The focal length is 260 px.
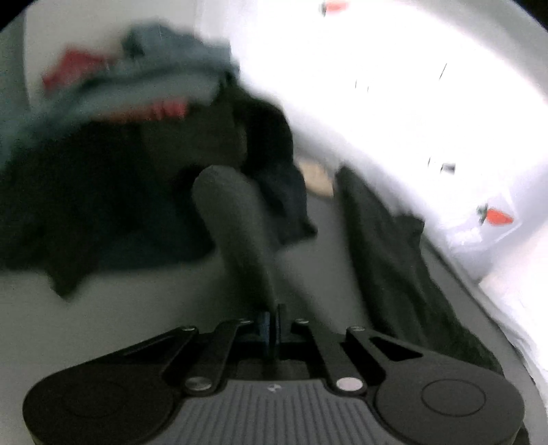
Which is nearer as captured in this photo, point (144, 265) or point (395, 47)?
point (144, 265)

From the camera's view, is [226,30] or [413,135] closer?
[413,135]

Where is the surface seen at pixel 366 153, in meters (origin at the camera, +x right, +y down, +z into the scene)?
(0.218, -0.186, 0.505)

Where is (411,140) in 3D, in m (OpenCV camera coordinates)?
(0.282, -0.194, 0.415)

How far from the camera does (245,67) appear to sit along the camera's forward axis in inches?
23.18

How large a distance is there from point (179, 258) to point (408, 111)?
0.465 metres

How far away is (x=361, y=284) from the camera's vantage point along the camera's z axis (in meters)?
0.303

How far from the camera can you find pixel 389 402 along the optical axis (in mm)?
47

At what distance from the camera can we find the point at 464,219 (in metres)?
0.398

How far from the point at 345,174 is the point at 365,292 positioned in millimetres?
193

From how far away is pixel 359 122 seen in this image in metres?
0.479

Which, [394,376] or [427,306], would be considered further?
[427,306]

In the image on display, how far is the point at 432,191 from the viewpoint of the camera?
1.418 feet

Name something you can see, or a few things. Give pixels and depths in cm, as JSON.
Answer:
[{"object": "pale grey counter", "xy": [137, 308], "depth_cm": 22.1}]

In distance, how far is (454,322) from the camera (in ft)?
0.926

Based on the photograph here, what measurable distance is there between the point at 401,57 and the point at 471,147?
8.22 inches

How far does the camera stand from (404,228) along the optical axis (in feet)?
1.205

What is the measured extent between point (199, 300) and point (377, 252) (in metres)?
0.228
